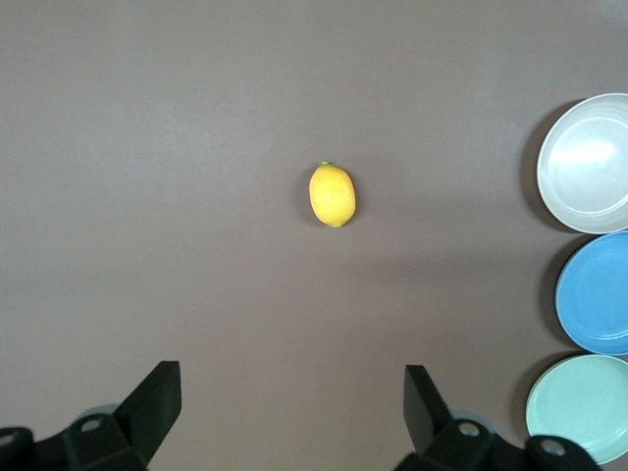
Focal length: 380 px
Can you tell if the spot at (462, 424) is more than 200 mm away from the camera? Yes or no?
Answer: no
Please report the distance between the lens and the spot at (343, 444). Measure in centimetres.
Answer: 63.6 cm
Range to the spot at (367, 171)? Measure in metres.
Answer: 0.564 m
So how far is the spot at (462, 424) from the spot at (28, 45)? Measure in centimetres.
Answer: 70.2 cm
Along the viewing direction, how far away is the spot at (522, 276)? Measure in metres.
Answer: 0.589 m
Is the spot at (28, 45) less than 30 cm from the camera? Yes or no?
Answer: no
